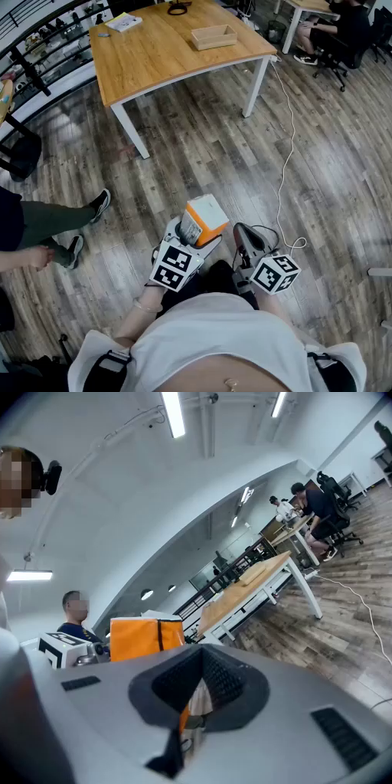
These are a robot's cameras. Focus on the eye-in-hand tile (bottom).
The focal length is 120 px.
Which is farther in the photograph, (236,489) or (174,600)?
(174,600)

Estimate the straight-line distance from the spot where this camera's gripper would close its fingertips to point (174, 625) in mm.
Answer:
50

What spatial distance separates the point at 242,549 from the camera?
6036 mm

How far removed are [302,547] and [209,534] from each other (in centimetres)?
465.7

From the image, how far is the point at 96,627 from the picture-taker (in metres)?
2.512

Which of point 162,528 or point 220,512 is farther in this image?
point 220,512

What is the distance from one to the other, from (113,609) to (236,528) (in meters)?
8.260

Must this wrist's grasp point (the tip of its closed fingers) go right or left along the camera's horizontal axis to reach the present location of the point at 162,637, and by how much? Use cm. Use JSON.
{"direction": "left", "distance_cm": 3.7}

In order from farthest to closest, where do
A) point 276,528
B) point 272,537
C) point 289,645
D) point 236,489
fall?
point 272,537 > point 276,528 > point 236,489 > point 289,645

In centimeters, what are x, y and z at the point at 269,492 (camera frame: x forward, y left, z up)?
(373.7, -329.2, 436.6)

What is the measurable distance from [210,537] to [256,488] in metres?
3.360

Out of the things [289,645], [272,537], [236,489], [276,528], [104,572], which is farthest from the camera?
[272,537]

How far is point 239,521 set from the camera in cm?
588.1

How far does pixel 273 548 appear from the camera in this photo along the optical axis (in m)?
1.960

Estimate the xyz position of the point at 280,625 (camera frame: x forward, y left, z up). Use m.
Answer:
(1.207, -1.055, -0.468)

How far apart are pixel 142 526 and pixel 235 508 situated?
17.494 feet

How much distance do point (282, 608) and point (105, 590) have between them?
136.62 inches

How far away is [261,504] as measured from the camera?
15.457ft

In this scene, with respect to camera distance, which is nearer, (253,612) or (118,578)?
(253,612)

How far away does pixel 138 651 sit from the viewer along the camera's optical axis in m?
0.113

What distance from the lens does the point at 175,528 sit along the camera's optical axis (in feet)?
6.841

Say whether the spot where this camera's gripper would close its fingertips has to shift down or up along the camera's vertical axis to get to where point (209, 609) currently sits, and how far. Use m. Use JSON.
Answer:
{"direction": "down", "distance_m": 0.185}

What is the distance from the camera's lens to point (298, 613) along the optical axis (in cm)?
107.8

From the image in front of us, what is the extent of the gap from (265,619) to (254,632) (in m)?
0.287

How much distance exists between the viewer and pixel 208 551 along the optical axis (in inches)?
244.04

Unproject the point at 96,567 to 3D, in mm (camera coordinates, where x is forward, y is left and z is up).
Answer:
(2308, 2406, 489)

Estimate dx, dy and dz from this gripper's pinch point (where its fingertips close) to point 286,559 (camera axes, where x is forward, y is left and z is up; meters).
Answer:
(0.658, -0.719, 0.278)
